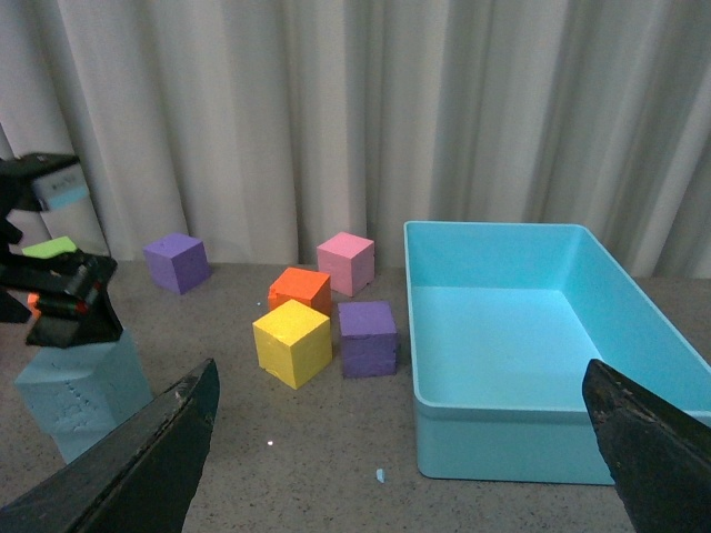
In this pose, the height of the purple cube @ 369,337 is 6 centimeters.
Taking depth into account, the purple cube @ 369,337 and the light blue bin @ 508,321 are 22 centimeters apart.
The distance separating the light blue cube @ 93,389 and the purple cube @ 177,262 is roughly 31 centimeters.
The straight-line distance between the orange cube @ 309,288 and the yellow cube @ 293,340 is 10 centimeters.
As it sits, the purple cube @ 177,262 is 6 centimeters tall.
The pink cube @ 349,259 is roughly 8 centimeters across.
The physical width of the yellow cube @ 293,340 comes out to 9 centimeters.
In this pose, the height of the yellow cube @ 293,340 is 7 centimeters.
